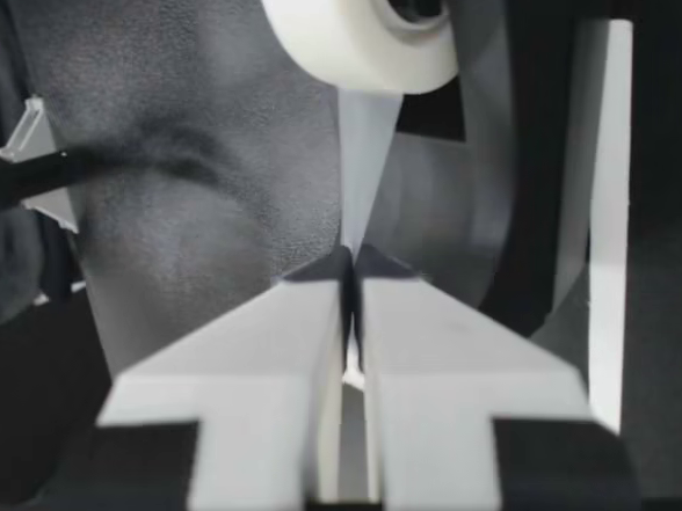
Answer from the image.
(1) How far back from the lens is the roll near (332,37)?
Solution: 14.1 cm
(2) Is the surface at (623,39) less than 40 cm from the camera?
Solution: Yes
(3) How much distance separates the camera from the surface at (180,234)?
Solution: 34.2 cm
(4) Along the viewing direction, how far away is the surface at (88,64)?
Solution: 34.8 cm
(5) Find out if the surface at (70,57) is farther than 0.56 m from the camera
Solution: No
